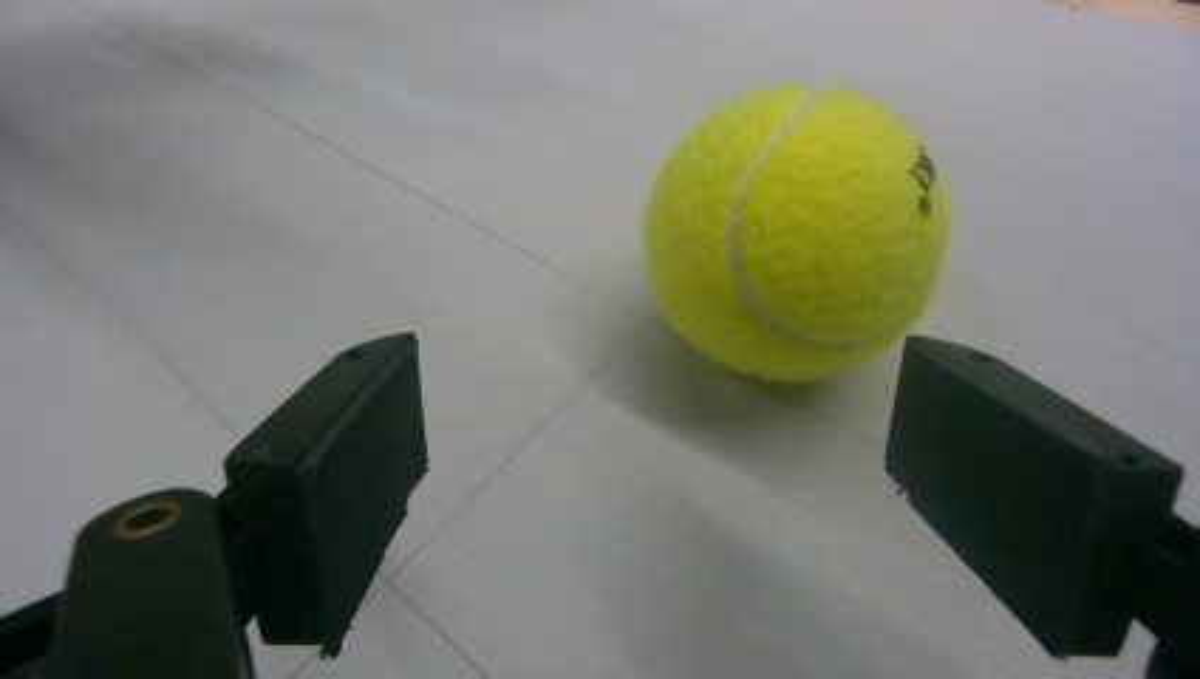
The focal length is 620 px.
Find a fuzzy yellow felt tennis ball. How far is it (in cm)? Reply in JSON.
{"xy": [799, 236], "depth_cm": 11.4}
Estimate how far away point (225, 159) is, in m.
0.228
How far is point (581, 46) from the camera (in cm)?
28.3
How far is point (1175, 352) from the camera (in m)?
0.165
